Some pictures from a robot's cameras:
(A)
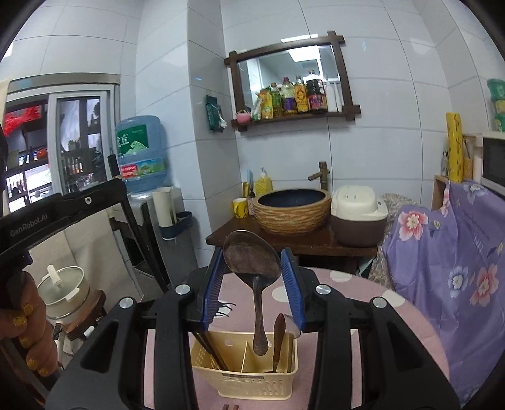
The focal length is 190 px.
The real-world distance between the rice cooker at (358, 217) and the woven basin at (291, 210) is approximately 27 cm.
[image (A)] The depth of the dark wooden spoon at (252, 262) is 12 cm.
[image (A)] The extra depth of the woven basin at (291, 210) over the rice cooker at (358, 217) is 17 cm.
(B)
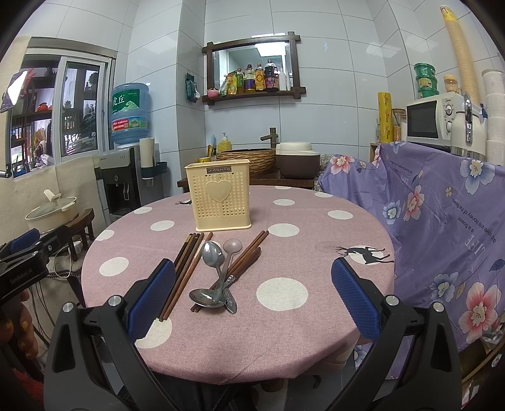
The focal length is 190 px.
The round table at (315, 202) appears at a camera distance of 60 cm.
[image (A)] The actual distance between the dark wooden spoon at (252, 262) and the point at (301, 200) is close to 95 cm.
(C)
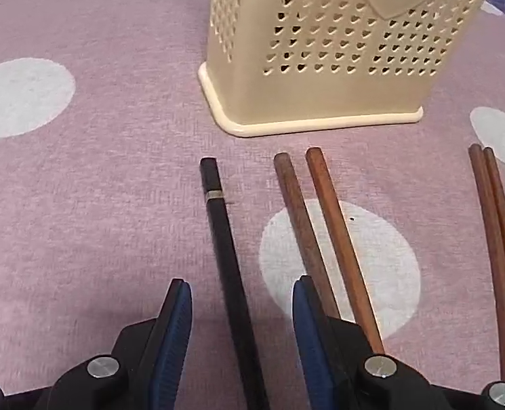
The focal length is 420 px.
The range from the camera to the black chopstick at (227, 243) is 16 cm.
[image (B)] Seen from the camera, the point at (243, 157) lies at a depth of 102 cm.
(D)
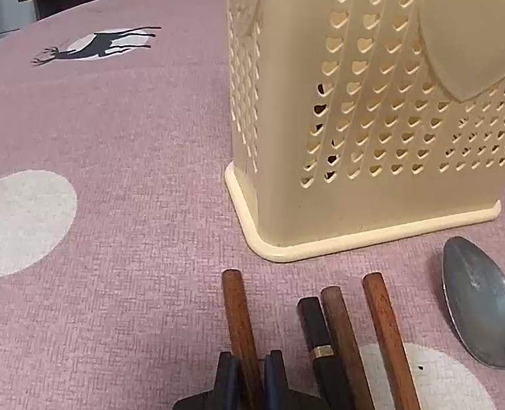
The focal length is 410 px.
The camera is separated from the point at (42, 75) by 28 cm.
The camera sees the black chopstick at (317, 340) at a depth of 13 cm.
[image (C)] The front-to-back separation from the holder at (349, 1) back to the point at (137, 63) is 7 cm.
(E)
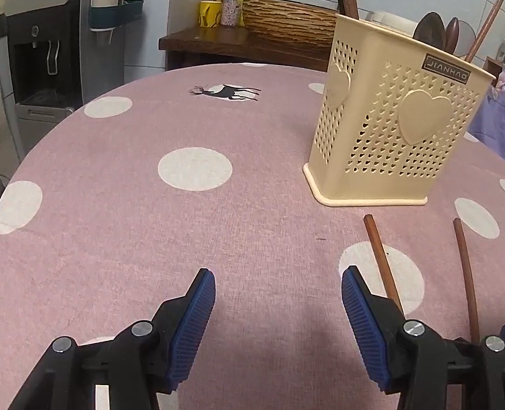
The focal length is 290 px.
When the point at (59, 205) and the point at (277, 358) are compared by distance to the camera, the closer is the point at (277, 358).
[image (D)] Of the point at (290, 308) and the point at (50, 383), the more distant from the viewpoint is the point at (290, 308).
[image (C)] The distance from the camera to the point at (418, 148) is 22 cm.
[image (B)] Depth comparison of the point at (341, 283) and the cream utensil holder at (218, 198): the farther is the cream utensil holder at (218, 198).
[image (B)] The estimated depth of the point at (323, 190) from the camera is 90 cm.
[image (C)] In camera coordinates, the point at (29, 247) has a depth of 15 cm.
